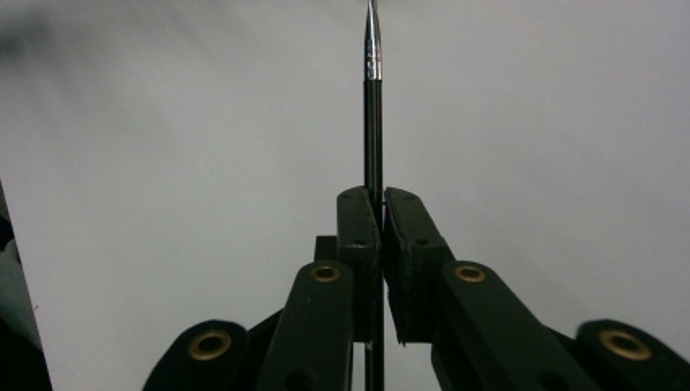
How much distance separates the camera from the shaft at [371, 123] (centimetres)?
9.2 cm
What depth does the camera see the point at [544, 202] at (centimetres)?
19.0 cm
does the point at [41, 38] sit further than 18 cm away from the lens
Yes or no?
yes
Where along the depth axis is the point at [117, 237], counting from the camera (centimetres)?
19.8 cm
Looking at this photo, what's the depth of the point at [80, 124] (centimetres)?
24.3 cm
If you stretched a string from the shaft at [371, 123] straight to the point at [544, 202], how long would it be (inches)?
5.6 in
